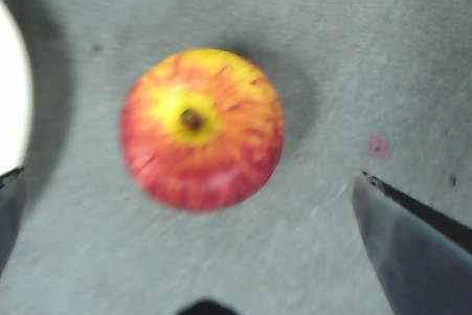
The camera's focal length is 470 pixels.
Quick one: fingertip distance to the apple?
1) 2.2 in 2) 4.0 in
1
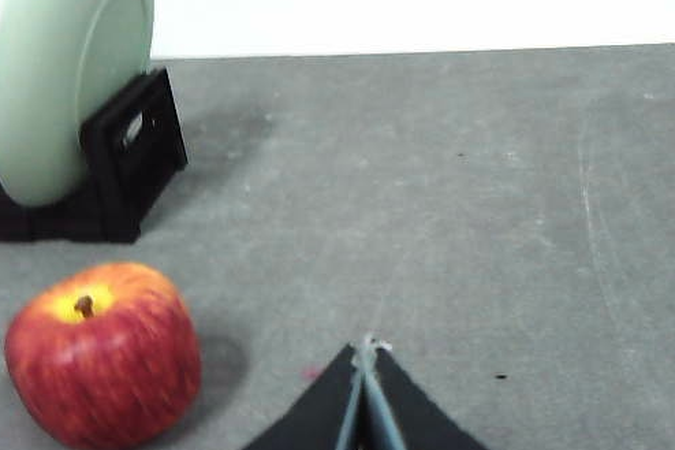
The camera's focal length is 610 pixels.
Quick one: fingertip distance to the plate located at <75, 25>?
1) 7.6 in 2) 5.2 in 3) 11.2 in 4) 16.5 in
3
